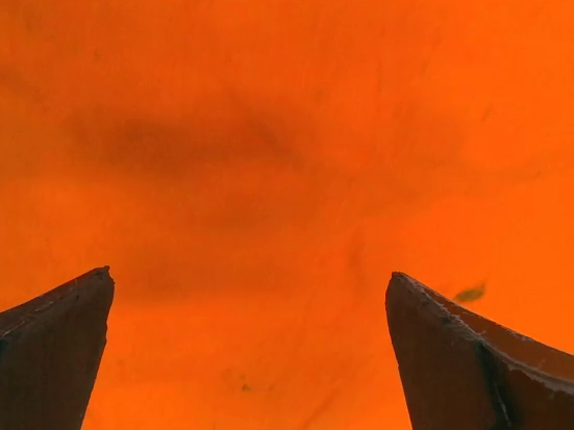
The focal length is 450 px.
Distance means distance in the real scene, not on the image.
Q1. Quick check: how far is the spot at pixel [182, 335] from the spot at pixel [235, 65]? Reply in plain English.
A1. roughly 13.9 centimeters

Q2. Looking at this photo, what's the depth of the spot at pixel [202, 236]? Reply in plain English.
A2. 22.0 centimeters or so.

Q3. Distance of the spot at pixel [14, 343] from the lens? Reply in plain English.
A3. Its depth is about 8.7 centimeters.

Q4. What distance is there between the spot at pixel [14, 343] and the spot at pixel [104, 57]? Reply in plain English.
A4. 13.4 centimeters

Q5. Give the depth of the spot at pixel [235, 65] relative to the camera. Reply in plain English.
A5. Approximately 19.7 centimeters.

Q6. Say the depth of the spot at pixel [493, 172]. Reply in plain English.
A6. Close to 25.1 centimeters.

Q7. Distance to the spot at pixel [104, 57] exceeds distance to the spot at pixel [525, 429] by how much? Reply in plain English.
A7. About 11.3 centimeters further away.

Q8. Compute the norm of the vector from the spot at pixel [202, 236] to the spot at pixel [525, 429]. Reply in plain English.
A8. roughly 17.1 centimeters

